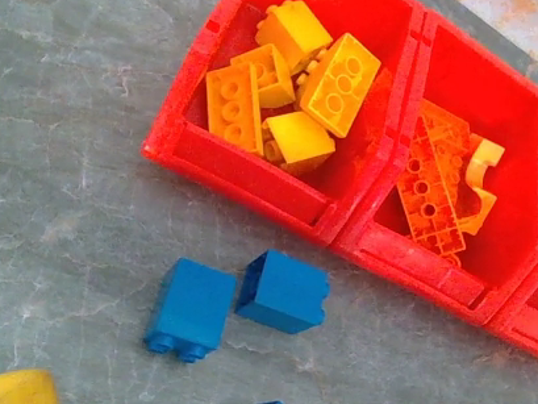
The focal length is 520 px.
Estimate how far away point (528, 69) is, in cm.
54.6
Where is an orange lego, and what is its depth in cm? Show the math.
Position in the image: (232, 86)
Edge pixels: (208, 113), (258, 109)
Apparent size = sqrt((258 - 208)^2 + (113 - 109)^2) = 50 px
Physical size ≈ 3.2 cm
Depth = focal length * physical size / apparent size = 520 * 3.2 / 50 = 33.3 cm
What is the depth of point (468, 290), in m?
0.33
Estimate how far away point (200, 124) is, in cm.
32.9
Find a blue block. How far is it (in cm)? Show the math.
Position in the image: (284, 292)
Edge pixels: (245, 278), (321, 306)
Apparent size = sqrt((321 - 245)^2 + (306 - 278)^2) = 81 px
Physical size ≈ 4.5 cm
Depth = focal length * physical size / apparent size = 520 * 4.5 / 81 = 28.9 cm
